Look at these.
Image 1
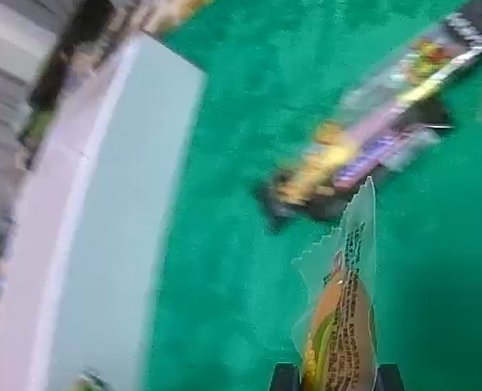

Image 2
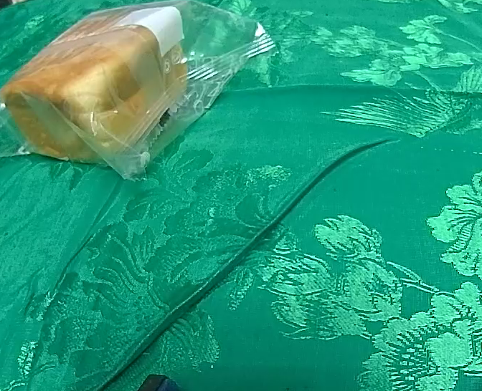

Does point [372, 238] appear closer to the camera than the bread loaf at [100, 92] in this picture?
yes
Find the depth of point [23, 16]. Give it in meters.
0.477 m
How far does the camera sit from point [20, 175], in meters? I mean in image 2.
0.213 m
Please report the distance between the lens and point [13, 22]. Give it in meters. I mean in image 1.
1.667 m
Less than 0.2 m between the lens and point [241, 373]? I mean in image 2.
yes
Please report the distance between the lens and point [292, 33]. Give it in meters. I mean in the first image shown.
0.417 m
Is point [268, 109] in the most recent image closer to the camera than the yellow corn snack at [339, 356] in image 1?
no
